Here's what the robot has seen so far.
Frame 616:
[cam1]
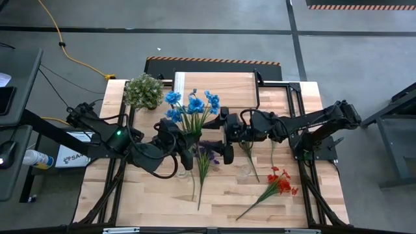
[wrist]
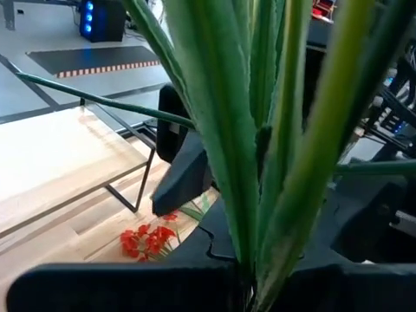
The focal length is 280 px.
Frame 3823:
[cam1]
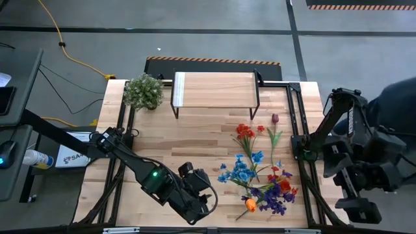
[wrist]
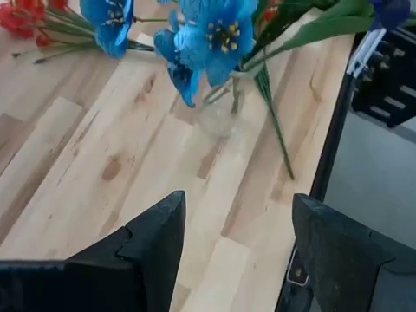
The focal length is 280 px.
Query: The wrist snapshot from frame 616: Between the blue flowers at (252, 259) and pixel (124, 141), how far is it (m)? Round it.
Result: Roughly 0.5 m.
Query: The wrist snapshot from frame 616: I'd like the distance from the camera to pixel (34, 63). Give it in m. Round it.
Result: Pixel (34, 63) sits about 2.6 m away.
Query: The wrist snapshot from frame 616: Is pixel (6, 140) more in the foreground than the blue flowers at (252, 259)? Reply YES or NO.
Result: NO
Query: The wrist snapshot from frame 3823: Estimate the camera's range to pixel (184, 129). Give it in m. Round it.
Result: Around 0.4 m.
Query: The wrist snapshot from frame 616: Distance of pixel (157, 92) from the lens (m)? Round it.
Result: Depth: 2.9 m.
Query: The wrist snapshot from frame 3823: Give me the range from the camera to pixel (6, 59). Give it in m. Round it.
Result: I'd say 0.4 m.
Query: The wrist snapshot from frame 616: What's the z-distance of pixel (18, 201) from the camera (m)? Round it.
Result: Depth: 0.4 m.
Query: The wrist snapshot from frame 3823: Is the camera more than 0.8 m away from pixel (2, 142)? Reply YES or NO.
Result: NO
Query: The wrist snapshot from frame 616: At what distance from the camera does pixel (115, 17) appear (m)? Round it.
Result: The depth is 3.3 m.
